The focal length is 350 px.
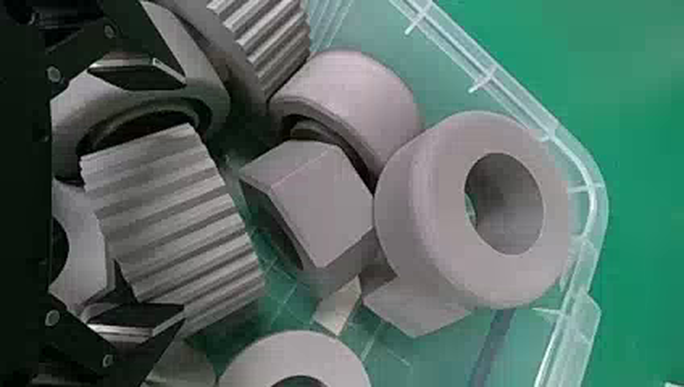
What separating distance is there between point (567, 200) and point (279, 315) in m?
0.198

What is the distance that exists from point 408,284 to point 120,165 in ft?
0.517

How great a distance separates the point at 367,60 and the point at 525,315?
0.166 m

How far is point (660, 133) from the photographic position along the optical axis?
0.471m

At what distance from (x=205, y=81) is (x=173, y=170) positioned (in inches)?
1.99

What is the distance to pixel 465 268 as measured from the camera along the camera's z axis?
5.76 inches

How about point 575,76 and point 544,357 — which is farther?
point 575,76

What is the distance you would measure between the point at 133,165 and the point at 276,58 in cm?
9.4

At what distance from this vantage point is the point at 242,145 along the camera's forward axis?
10.62 inches

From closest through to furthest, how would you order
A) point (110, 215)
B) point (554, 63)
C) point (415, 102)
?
point (110, 215)
point (415, 102)
point (554, 63)

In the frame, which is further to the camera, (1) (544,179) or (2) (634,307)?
(2) (634,307)

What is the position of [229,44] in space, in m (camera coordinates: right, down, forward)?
(-0.060, -0.080, 0.182)

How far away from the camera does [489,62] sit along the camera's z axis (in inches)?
7.20

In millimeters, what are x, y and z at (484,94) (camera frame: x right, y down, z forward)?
(78, -57, 192)

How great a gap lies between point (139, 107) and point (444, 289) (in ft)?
0.558

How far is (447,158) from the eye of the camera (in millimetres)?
154

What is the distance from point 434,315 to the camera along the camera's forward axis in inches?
8.29

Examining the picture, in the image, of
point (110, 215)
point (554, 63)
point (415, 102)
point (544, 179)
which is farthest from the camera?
point (554, 63)

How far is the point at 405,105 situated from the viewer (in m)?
0.201

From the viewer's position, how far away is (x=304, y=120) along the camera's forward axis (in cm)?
21.2

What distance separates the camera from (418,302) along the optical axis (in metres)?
0.208

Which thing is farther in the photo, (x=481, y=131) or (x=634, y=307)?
(x=634, y=307)

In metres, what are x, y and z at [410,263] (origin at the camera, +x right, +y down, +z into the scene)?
(0.032, 0.032, 0.166)
